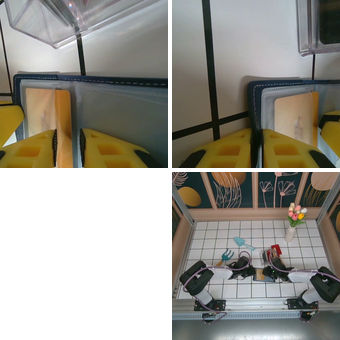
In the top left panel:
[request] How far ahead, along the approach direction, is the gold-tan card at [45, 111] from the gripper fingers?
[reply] Roughly 26 millimeters ahead of the tips.
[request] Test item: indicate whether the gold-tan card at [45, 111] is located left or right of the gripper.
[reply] Left for the gold-tan card at [45, 111].
